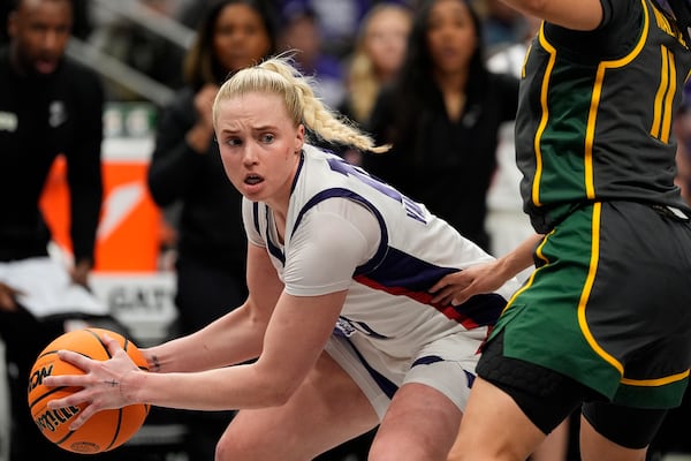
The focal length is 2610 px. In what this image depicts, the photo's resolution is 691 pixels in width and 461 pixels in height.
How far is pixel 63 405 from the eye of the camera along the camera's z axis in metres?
7.21

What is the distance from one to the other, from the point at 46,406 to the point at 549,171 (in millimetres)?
1569

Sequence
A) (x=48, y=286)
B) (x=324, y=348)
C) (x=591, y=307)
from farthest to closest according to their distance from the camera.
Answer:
(x=48, y=286)
(x=324, y=348)
(x=591, y=307)

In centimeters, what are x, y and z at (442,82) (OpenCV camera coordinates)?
(46, -71, 1246)

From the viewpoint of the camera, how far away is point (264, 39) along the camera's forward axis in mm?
12555

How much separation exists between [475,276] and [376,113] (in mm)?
4645

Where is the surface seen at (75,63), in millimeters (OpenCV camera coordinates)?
(-1377, -848, 13320)

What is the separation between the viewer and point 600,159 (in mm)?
6996

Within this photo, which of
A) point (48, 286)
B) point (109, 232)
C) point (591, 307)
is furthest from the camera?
point (109, 232)

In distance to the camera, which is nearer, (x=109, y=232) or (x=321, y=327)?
(x=321, y=327)

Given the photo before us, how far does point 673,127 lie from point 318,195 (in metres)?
1.02

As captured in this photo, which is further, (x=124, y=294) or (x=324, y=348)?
(x=124, y=294)

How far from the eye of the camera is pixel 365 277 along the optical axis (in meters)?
7.71

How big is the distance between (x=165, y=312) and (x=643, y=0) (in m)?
6.93

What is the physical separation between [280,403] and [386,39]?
8766 mm

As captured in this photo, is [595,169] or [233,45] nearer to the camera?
[595,169]

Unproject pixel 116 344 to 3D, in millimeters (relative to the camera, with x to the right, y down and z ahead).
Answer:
(-663, 329, 7574)

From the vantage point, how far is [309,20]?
57.5 feet

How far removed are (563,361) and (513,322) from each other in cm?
24

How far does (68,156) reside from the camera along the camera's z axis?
1305 centimetres

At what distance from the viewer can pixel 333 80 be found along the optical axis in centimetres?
1952

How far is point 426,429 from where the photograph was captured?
7539 mm

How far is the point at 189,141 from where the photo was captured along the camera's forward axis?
40.3ft
